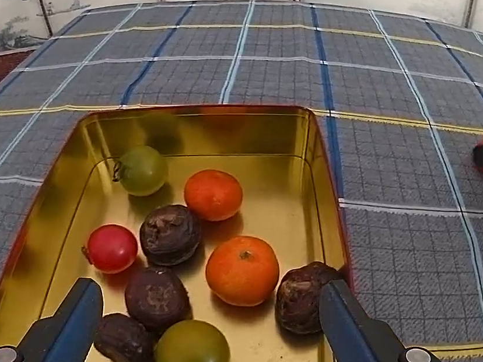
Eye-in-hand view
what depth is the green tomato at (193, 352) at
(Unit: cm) 15.1 centimetres
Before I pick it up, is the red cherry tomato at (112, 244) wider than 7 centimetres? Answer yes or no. no
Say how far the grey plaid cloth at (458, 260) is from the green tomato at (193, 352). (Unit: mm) 186 millimetres
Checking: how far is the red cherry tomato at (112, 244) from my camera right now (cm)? 20.4 centimetres
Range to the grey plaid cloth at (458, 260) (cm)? 19.9 centimetres
